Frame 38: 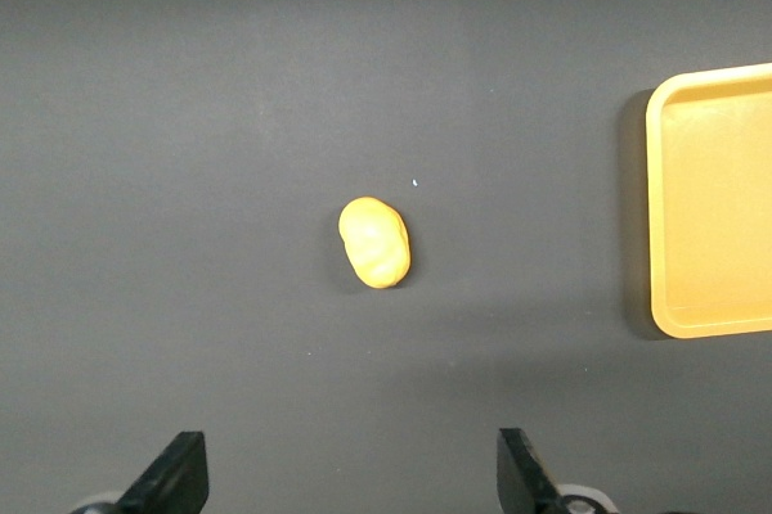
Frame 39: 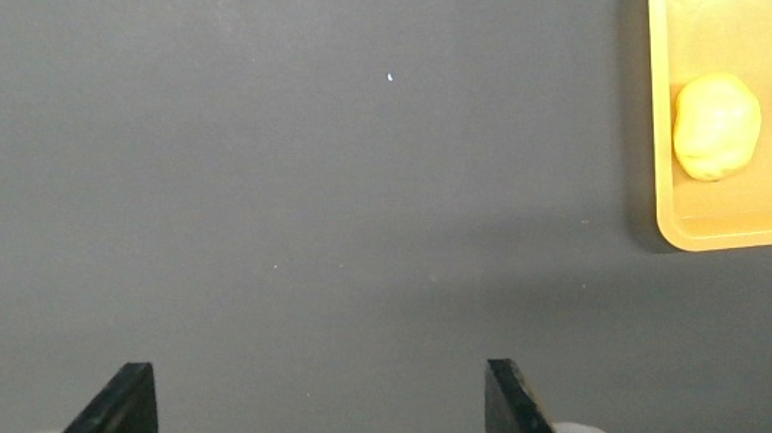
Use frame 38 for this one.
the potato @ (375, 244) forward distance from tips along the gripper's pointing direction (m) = 0.32
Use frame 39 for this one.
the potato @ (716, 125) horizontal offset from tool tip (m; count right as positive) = 0.31
